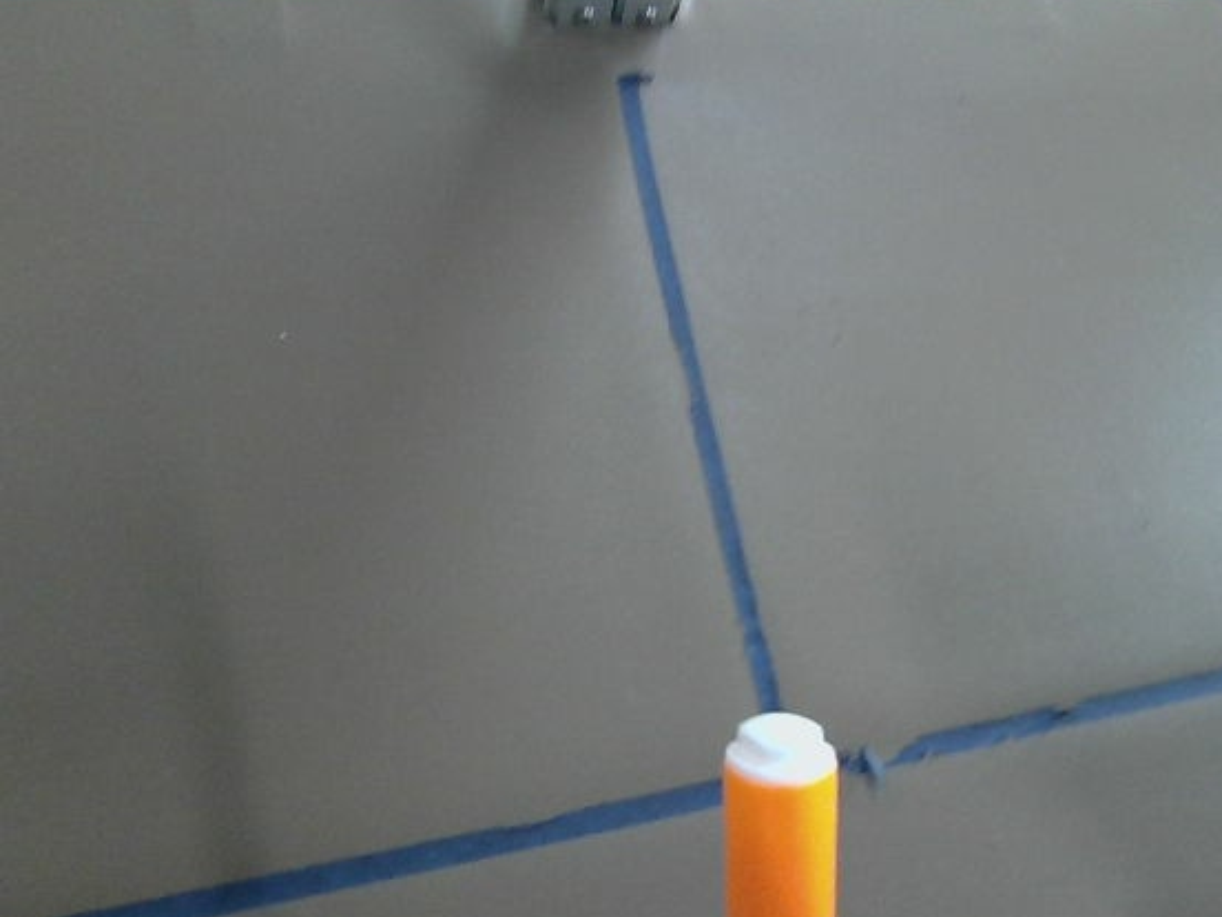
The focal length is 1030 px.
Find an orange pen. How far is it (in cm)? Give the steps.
Location: (780, 760)
Endpoints: (727, 858), (835, 858)
Size in pixels = 835 − 727 = 108 px
True size ≈ 1.6 cm
Distance from the camera = focal length × true size / size in pixels = 1030 × 1.6 / 108 = 15.3 cm
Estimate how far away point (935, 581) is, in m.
0.432
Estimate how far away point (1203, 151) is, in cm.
55.2
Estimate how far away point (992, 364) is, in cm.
47.7
